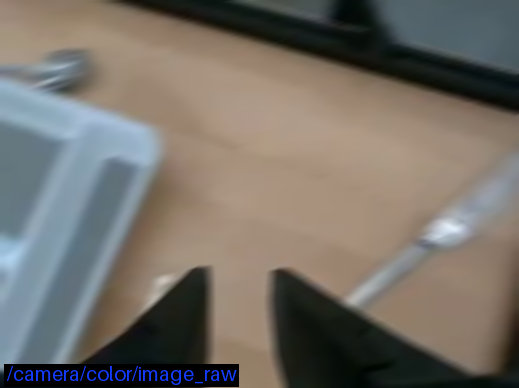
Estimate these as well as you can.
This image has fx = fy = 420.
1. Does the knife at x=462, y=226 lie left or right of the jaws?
right
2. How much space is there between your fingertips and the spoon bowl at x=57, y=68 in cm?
32.1
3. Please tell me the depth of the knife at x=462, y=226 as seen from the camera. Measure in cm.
31.2
